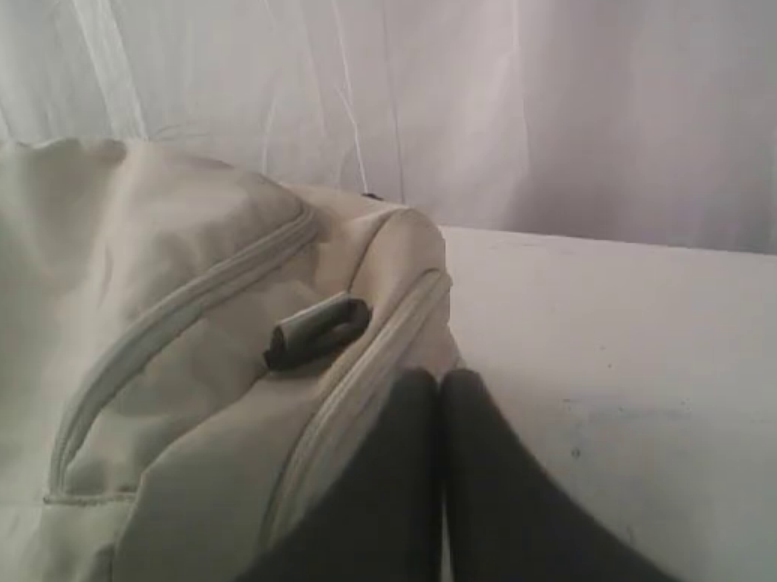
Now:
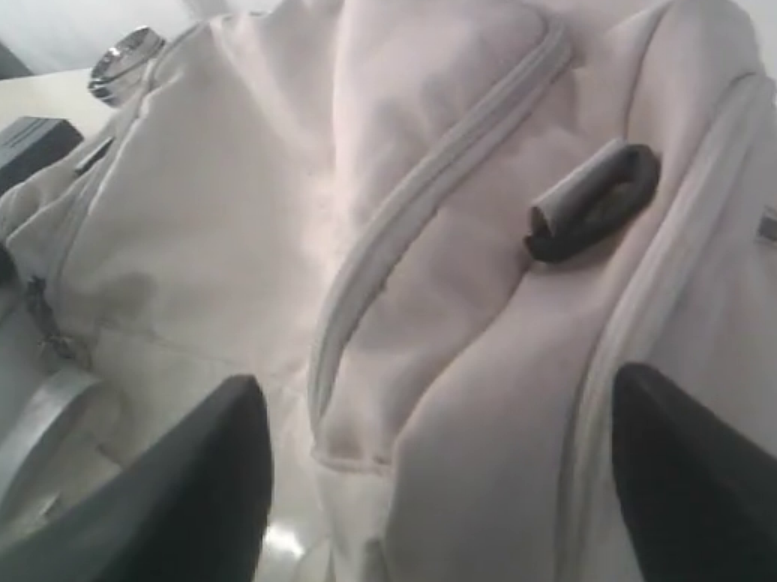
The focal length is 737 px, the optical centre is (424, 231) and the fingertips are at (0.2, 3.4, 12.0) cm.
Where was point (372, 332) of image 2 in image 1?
[127, 402]
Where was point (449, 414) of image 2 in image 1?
[192, 456]
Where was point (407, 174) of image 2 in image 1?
[178, 288]
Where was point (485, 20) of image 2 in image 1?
[256, 194]
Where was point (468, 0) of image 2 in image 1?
[242, 178]
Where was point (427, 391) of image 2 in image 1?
[173, 443]
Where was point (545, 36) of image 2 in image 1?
[300, 216]
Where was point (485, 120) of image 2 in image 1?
[247, 262]
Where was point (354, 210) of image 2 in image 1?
[124, 309]
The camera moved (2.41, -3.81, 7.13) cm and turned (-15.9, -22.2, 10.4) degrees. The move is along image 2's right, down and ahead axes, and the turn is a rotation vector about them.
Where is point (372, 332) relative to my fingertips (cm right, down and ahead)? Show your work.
Match in image 1: (127, 402)
Lens distortion: small
Corrected for the turn = (127, 402) rotated by (15.9, 22.2, -10.4) degrees = (445, 210)
Parallax in y = 210 - 332 = -122 px
Pixels from centre = 210 - 231 = -21 px
Depth = (focal length × move down - pixels from centre × move ahead) / parallax = (737 × (-3.81) - (-21) × 7.13) / (-122) = (-2807.97 - (-149.73)) / (-122) = -2658.24 / (-122) = 21.8 cm
Right of the camera = (x - centre x) × depth / focal length = (372 - 424) × 21.8 / 737 = -1.5 cm
Down from the camera = (y - centre y) × depth / focal length = (332 - 231) × 21.8 / 737 = 3.0 cm
Offset = (right, down, depth) - fingertips = (-1.5, 3.0, 21.8) - (0.2, 3.4, 12.0) = (-1.7, -0.4, 9.8) cm
If I closed now, would that point be between the fingertips? no
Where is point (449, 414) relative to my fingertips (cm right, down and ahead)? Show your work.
Match in image 1: (192, 456)
Lens distortion: small
Corrected for the turn = (192, 456) rotated by (15.9, 22.2, -10.4) degrees = (512, 249)
Parallax in y = 249 - 414 = -165 px
Pixels from centre = 249 - 231 = 18 px
Depth = (focal length × move down - pixels from centre × move ahead) / parallax = (737 × (-3.81) - 18 × 7.13) / (-165) = (-2807.97 - 128.34) / (-165) = -2936.31 / (-165) = 17.8 cm
Right of the camera = (x - centre x) × depth / focal length = (449 - 424) × 17.8 / 737 = 0.6 cm
Down from the camera = (y - centre y) × depth / focal length = (414 - 231) × 17.8 / 737 = 4.4 cm
Offset = (right, down, depth) - fingertips = (0.6, 4.4, 17.8) - (0.2, 3.4, 12.0) = (0.4, 1.0, 5.8) cm
If I closed now, would that point be between the fingertips? no
